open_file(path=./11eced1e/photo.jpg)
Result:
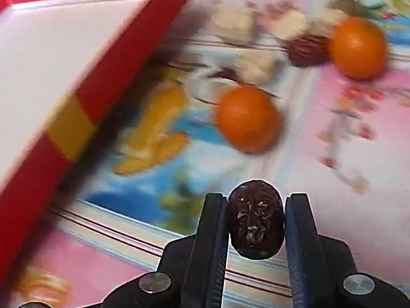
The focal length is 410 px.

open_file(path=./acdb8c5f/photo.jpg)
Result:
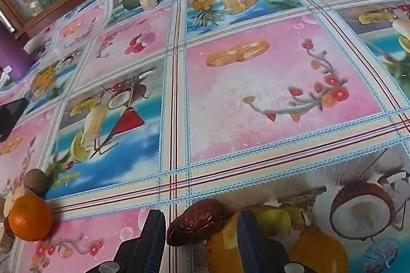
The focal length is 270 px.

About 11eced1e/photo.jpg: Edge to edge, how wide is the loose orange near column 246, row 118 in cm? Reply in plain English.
About 4 centimetres.

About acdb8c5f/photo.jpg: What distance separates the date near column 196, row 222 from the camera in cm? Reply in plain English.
It's about 12 centimetres away.

